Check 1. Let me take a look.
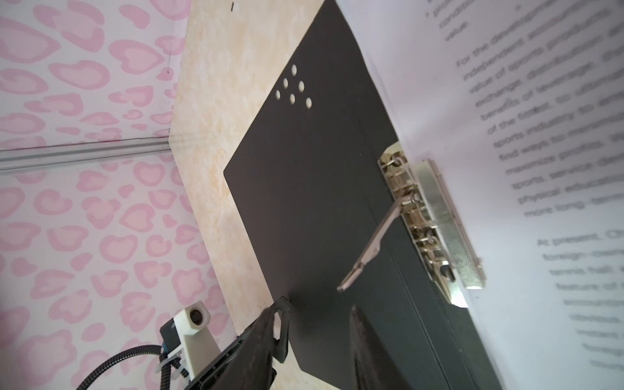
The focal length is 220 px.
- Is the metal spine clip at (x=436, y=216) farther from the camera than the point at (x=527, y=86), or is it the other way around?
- The metal spine clip at (x=436, y=216).
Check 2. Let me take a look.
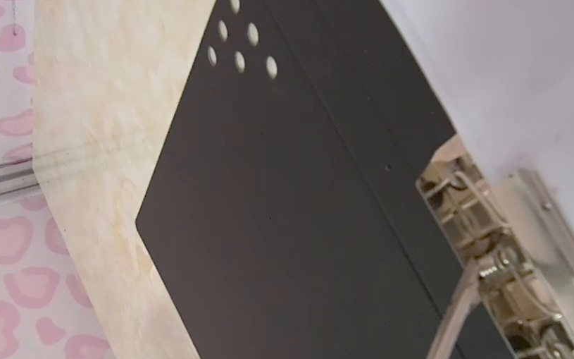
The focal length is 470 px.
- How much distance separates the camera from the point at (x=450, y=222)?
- 13.7 cm.
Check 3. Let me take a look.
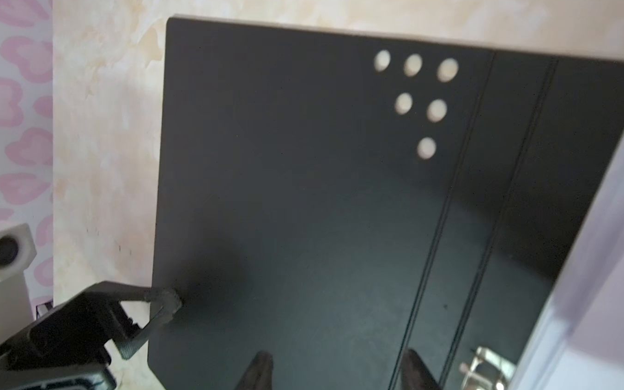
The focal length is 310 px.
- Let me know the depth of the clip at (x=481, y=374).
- 12.2 cm.
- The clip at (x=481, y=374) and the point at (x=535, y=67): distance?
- 11.2 cm.
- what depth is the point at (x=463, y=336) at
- 12.5 cm.
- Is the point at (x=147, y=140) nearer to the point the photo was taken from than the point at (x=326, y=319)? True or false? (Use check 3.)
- False.
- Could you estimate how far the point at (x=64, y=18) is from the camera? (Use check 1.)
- 28.9 cm.
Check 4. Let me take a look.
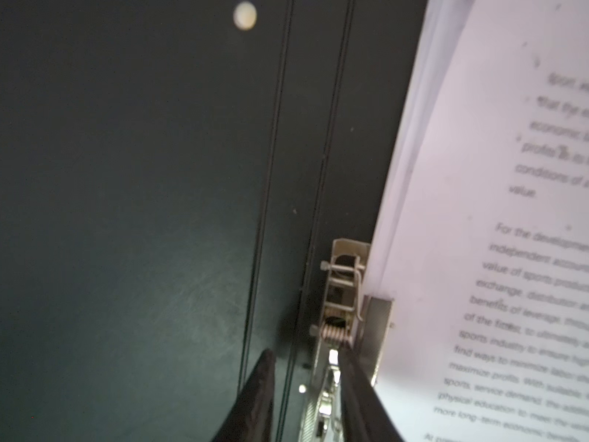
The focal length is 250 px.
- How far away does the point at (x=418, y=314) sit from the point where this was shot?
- 9.4 cm.
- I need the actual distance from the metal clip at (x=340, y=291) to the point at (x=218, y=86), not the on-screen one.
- 8.4 cm.
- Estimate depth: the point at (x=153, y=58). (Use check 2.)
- 27.1 cm.
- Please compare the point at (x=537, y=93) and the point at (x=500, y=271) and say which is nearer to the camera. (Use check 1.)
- The point at (x=537, y=93).
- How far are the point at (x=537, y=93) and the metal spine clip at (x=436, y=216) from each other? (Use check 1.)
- 6.7 cm.
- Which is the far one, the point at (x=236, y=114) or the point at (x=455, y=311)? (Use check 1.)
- The point at (x=236, y=114).
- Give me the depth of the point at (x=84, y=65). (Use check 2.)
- 36.5 cm.
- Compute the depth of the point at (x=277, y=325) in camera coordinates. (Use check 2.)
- 23.8 cm.
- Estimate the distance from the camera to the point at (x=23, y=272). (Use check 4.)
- 10.9 cm.
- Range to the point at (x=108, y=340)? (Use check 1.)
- 49.0 cm.
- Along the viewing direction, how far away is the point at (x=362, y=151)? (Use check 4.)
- 8.7 cm.
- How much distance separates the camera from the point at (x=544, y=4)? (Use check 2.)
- 10.5 cm.
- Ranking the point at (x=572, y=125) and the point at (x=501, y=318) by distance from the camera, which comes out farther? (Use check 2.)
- The point at (x=501, y=318).
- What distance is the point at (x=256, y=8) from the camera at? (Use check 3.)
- 18.6 cm.
